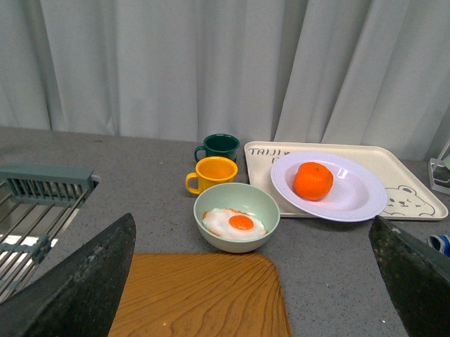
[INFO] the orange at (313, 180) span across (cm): 7
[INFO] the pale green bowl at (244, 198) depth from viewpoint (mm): 495
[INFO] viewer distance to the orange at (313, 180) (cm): 52
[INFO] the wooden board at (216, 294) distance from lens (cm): 36
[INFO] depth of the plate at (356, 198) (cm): 57
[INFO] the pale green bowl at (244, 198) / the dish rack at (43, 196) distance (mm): 457
